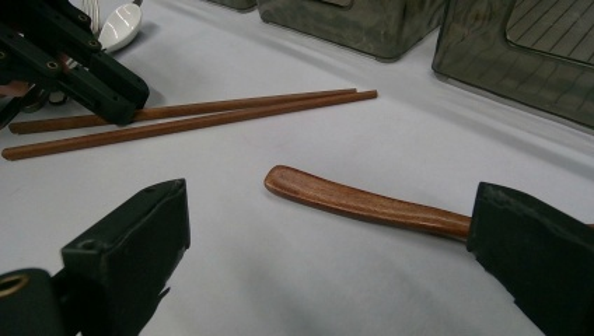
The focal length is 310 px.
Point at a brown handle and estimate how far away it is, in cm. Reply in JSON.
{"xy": [363, 206], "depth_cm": 13.7}
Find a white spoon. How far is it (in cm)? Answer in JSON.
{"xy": [121, 30], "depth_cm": 29.8}
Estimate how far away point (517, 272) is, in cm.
7.0
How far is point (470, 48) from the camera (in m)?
0.169
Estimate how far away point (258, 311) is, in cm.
12.0
